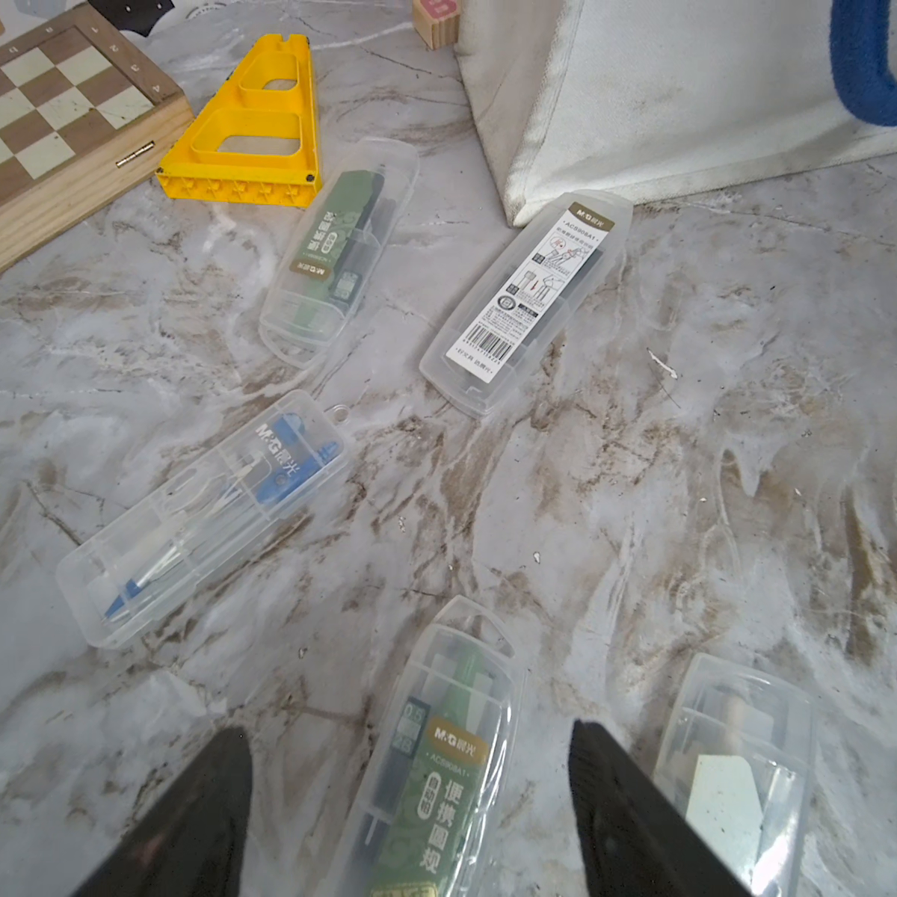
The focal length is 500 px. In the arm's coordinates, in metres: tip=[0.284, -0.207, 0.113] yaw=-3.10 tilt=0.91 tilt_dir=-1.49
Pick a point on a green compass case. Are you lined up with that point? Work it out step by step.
Green compass case: at (443, 784)
Spot straight below the gripper: (425, 737)
Gap right in the picture: about 0.005 m
Gap up in the picture: about -0.013 m
Picture right, in the arm's axes = (cos(yaw), sin(yaw)) = (cos(-3.10), sin(-3.10)) = (-0.999, -0.042)
Picture up, in the arm's axes = (-sin(yaw), cos(yaw)) = (0.042, -0.999)
Move = gap right * picture right + gap up * picture up = 0.005 * (-0.999, -0.042) + (-0.013) * (0.042, -0.999) = (-0.006, 0.013) m
Goal = tip + move = (0.284, -0.207) + (-0.006, 0.013) = (0.278, -0.194) m
Distance to move = sqrt((-0.006)^2 + 0.013^2) = 0.014 m
Lined up (within 0.02 m)? 0.014 < 0.02, so yes
